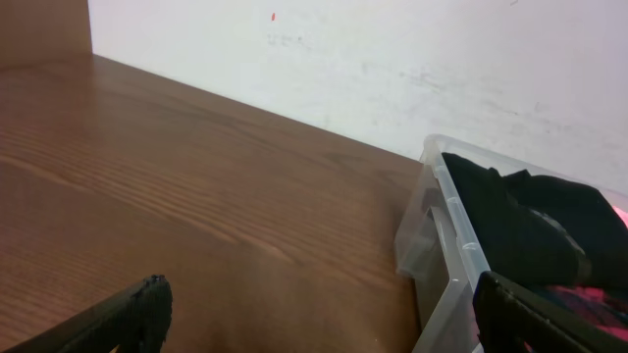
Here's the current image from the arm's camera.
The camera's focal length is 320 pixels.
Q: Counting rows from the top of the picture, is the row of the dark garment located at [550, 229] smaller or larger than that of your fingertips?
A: Smaller.
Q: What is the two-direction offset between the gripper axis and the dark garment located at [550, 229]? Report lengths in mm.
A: 190mm to the right; 78mm down.
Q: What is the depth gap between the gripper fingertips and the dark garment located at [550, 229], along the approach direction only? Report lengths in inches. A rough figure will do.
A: Roughly 6in.
